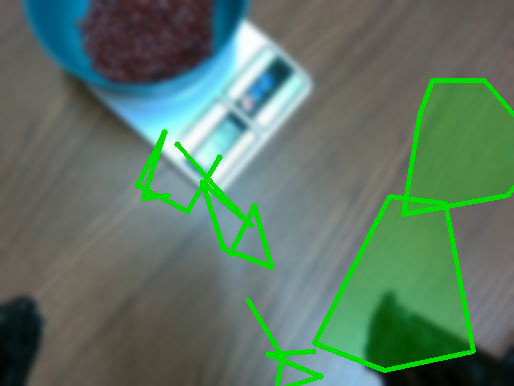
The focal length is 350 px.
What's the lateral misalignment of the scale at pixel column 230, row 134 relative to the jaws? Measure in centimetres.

For the scale at pixel column 230, row 134: 1.9cm to the right.

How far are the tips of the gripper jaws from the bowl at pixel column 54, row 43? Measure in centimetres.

Approximately 25.3cm.

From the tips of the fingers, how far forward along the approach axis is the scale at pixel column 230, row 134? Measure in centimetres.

25.0cm from the fingertips.

